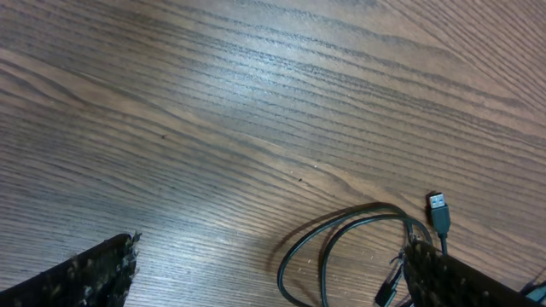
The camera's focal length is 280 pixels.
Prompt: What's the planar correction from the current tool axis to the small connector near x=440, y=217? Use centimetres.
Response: 15.8 right, 9.6 down

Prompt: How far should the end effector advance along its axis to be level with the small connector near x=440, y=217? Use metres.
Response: 0.137

